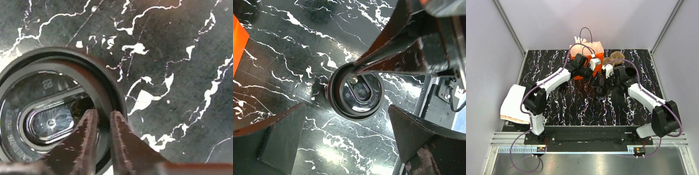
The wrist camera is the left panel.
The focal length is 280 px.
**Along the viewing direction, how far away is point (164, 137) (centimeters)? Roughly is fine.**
about 26 centimeters

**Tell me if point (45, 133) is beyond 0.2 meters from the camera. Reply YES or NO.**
NO

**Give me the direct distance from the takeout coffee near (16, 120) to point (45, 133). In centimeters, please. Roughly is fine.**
about 2 centimeters

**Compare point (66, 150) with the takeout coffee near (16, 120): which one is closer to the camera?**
point (66, 150)

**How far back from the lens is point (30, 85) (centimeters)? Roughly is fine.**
about 16 centimeters

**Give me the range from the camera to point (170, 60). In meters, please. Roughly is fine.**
about 0.26 meters

